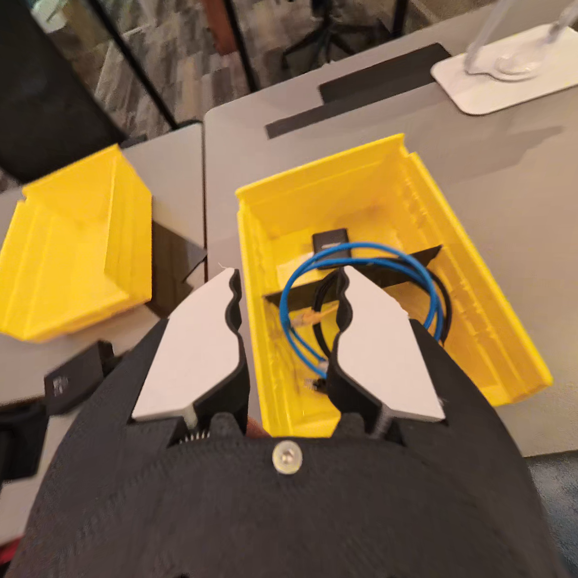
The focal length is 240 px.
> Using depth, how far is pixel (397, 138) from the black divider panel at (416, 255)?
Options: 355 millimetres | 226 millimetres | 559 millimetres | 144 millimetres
144 millimetres
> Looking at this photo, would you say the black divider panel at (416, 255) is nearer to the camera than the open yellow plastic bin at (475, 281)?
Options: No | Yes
No
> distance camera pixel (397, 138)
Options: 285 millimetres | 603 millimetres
285 millimetres
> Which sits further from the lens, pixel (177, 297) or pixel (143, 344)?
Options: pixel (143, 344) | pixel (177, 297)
pixel (177, 297)
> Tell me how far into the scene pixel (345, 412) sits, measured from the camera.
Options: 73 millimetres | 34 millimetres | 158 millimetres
73 millimetres
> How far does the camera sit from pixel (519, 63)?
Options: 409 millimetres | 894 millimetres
409 millimetres
